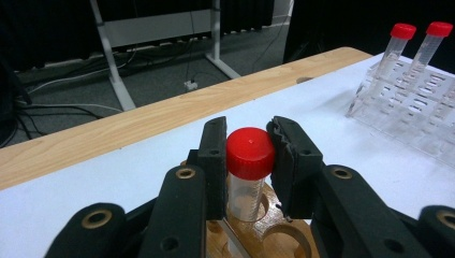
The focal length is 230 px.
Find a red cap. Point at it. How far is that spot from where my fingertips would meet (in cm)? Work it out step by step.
Where the fingertips would meet: at (247, 144), depth: about 11.4 cm
Red cap: at (250, 151), depth: about 8.5 cm
Ahead = object depth - fingertip depth = 8.5 - 11.4 = -2.9 cm
Right of the fingertips: about -0.1 cm
Down from the fingertips: about 0.0 cm
Distance = sqrt(ahead^2 + right^2 + down^2) = sqrt((-2.9)^2 + (-0.1)^2 + 0.0^2) = 2.9 cm
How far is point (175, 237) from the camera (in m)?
0.05
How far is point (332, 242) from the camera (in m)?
0.07
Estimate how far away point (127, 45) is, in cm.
185.2
